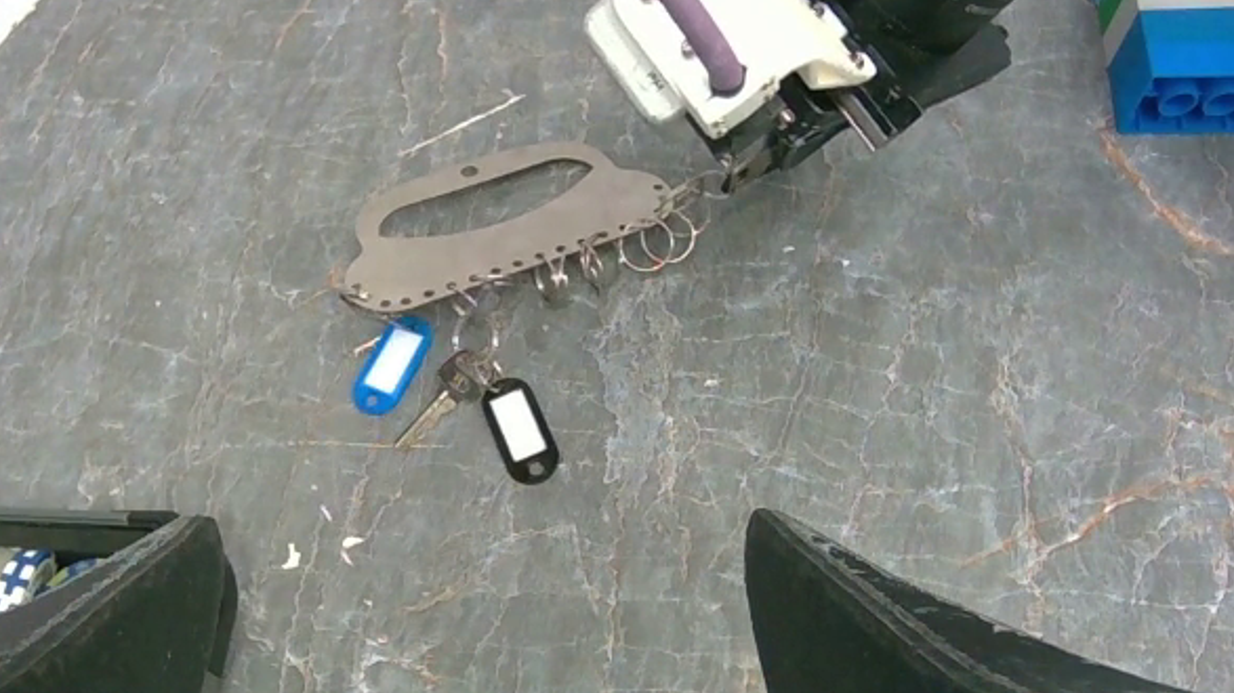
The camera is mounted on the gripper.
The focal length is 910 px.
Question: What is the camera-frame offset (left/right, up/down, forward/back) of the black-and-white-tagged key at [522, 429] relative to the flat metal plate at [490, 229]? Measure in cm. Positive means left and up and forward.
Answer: -1.3, -9.1, -4.8

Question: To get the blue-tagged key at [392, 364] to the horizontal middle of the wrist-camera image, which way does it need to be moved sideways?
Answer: right

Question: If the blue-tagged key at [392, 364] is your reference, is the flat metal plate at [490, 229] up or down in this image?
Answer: up

